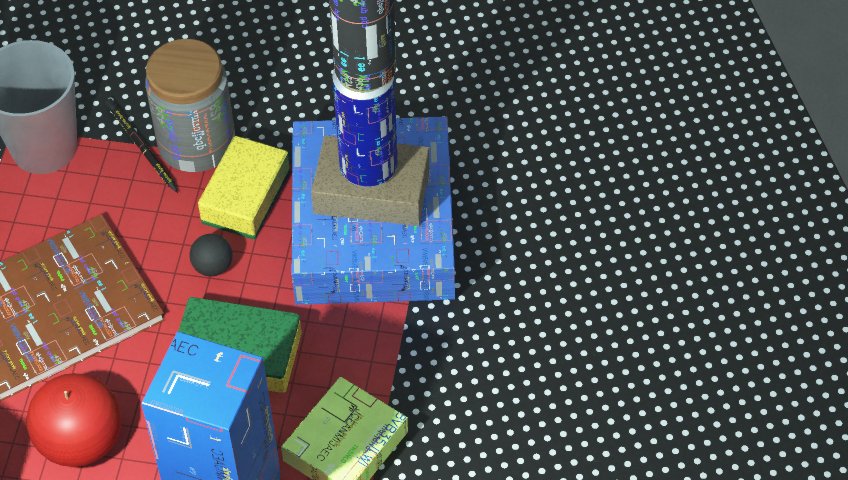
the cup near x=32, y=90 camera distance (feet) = 6.4
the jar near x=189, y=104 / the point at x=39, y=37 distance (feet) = 0.9
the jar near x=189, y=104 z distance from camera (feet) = 6.1
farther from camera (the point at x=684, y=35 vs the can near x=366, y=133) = point at x=684, y=35
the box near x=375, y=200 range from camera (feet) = 5.9
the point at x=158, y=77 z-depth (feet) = 6.1
